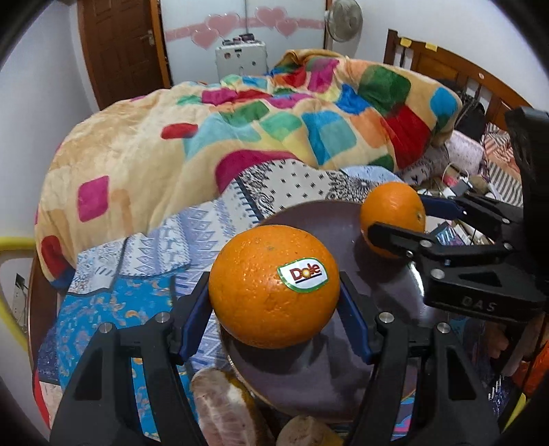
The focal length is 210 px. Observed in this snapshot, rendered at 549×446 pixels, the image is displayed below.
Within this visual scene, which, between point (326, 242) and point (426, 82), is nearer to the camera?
point (326, 242)

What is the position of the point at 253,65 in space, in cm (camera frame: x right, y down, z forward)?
(-15.1, -109.3, 118.5)

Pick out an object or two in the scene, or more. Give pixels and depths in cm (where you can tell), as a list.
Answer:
- heaped colourful blanket [240,130]
- dark round plate [309,220]: 20.0 cm
- patterned bedsheet [144,261]: 26.3 cm
- Dole sticker [305,275]: 8.2 cm

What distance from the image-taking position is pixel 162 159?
33.5 centimetres

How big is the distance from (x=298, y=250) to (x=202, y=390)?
0.414ft

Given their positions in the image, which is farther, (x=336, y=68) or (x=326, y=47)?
(x=326, y=47)

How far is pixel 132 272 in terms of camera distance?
0.243m

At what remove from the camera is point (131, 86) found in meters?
1.532

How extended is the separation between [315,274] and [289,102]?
521 millimetres

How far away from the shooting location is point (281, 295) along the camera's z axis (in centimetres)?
7.7

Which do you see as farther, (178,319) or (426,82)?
(426,82)

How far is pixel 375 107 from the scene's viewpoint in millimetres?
483

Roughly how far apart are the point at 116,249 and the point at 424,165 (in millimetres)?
746

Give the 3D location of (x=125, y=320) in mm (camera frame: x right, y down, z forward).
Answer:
(-142, 95, 146)

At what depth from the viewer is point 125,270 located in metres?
0.240

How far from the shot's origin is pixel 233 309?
80 millimetres

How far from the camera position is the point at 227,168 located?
295 millimetres

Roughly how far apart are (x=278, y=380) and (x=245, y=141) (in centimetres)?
33.5
